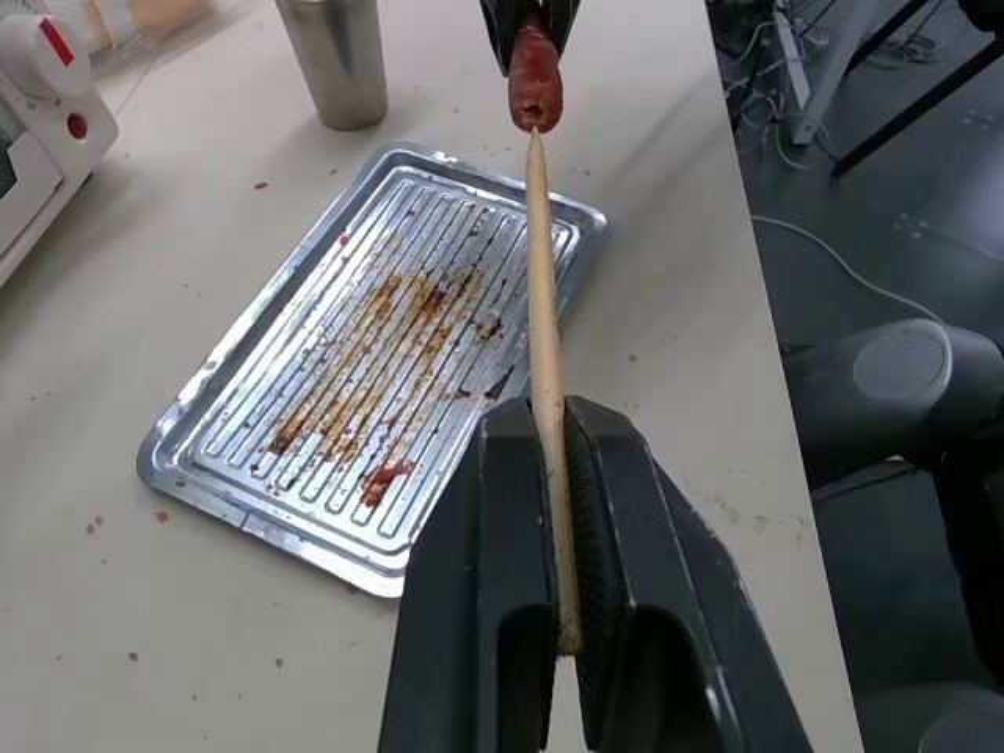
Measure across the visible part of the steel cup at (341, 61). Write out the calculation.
Physical size: about 4.8 cm
Edge pixels: (300, 67), (382, 57)
Size in pixels = sqrt((382 - 300)^2 + (67 - 57)^2) = 83 px
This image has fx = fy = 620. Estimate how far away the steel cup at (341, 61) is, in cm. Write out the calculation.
Depth = focal length * physical size / size in pixels = 620 * 4.8 / 83 = 35.9 cm
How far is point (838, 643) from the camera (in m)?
0.199
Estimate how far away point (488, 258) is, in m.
0.307
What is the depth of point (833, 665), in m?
0.196
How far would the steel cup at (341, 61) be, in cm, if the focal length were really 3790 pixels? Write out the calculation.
Depth = focal length * physical size / size in pixels = 3790 * 4.8 / 83 = 219.2 cm
